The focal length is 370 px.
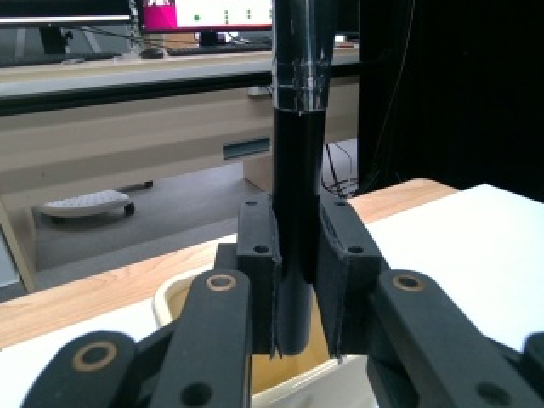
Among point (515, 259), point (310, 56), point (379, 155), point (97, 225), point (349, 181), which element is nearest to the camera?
point (310, 56)

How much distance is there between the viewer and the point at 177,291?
6.63 inches

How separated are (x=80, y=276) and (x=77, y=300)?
3.795 feet

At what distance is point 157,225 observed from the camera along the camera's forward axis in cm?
171.4

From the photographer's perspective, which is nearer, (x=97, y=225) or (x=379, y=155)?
(x=379, y=155)

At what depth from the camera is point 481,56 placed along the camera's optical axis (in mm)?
1187

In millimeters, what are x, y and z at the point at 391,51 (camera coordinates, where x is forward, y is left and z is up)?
(1301, -416, 531)

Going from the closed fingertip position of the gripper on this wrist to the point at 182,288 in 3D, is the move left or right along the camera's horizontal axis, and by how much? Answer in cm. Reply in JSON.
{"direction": "left", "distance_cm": 4.6}

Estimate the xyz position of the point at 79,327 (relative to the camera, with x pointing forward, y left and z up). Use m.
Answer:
(0.293, 0.158, -0.101)

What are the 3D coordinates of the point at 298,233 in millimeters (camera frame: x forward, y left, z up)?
(95, -7, -8)

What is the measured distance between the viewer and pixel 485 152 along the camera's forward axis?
1246 millimetres

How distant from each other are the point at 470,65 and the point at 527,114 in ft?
0.847

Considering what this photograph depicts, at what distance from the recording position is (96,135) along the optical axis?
1.218m

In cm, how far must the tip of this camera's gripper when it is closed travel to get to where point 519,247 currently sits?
37.6

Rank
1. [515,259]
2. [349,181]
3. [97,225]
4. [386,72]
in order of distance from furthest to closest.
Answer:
[349,181] > [97,225] > [386,72] > [515,259]

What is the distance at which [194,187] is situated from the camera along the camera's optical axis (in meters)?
2.111

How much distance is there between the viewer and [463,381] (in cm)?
4.9

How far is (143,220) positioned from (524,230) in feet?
5.311

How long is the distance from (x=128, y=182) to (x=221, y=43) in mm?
816

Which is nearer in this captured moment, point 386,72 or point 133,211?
point 386,72

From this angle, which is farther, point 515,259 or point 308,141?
point 515,259

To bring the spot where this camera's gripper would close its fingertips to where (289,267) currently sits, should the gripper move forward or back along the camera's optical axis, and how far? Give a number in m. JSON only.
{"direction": "back", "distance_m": 0.018}

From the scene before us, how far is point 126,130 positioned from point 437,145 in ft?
3.752

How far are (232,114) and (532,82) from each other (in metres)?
0.961

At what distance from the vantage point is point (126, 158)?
130.4cm

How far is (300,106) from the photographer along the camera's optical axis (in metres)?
0.083

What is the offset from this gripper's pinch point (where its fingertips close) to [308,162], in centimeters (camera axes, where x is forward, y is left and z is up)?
(-2.5, -0.4, 1.7)
